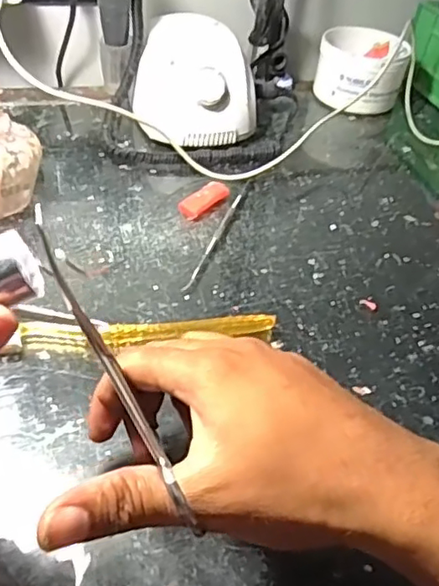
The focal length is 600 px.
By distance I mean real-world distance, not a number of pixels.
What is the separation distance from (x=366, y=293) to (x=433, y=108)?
1.118 feet

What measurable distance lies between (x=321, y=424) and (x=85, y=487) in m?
0.089

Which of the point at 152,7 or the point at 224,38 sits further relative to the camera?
the point at 152,7

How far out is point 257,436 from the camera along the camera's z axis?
0.224 metres

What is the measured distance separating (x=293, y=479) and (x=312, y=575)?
0.274 feet

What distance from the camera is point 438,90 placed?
0.667 metres

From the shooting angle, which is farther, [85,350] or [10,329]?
[85,350]

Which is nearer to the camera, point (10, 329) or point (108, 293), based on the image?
point (10, 329)

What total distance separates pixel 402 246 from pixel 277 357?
0.813 ft

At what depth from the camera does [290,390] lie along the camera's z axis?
23.8cm

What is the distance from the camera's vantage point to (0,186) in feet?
1.345

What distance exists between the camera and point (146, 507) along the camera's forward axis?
0.684 feet

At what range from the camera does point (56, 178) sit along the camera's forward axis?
0.486 meters

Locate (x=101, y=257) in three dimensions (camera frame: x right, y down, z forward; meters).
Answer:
(-0.083, -0.025, 0.420)

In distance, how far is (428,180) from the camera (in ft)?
1.790

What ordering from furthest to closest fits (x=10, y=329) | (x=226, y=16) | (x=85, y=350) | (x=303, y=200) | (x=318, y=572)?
1. (x=226, y=16)
2. (x=303, y=200)
3. (x=85, y=350)
4. (x=318, y=572)
5. (x=10, y=329)

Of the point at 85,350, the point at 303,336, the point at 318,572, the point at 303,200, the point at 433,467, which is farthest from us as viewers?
the point at 303,200

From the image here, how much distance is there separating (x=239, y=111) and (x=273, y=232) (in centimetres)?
13.2

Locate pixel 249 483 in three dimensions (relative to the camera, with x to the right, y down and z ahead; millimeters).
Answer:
(11, 68, 218)

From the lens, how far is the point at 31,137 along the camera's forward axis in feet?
1.395

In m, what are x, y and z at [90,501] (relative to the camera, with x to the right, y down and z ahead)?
(-0.043, 0.070, 0.202)

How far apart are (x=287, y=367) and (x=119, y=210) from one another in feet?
0.842

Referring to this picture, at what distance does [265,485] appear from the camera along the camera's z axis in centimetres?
21.9
